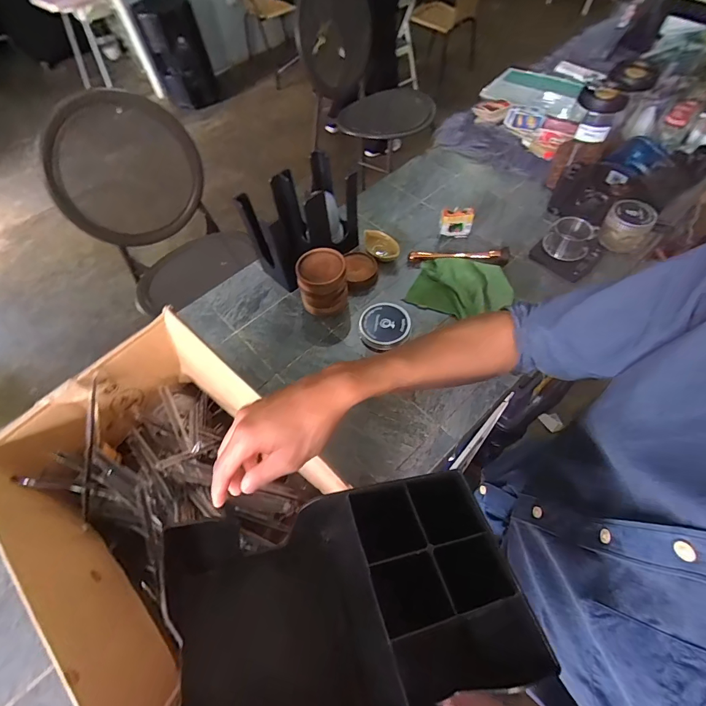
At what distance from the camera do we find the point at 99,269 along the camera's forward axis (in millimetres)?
2082

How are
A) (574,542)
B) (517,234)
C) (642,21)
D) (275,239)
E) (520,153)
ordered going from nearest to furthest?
(574,542)
(275,239)
(517,234)
(520,153)
(642,21)

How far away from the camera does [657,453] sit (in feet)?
0.92

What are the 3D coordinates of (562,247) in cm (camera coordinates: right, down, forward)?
(46.2, -23.3, 84.4)

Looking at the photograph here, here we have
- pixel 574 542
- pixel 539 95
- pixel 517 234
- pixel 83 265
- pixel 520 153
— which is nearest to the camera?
pixel 574 542

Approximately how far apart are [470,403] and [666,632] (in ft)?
1.54

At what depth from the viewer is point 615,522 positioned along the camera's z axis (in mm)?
320

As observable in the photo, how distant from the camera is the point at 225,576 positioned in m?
0.32

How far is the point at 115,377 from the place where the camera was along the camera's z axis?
548mm

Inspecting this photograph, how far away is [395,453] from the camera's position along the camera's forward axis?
0.67m

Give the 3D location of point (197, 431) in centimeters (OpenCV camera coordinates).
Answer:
(-24.2, 12.3, 59.6)

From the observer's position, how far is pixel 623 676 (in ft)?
0.85

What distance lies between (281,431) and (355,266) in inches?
23.32

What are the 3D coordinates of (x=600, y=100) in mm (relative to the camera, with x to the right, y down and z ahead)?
(528, -538, 814)

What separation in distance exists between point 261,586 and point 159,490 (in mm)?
293

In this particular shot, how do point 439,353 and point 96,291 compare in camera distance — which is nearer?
point 439,353

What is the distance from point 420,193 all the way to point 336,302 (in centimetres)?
45.3

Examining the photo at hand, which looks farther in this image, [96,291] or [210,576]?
[96,291]

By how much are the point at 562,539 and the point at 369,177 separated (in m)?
1.96

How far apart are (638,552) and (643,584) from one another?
2.1 cm

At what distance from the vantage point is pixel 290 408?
13.53 inches

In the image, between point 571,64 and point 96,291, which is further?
point 96,291

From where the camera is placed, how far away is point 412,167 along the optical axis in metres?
1.05
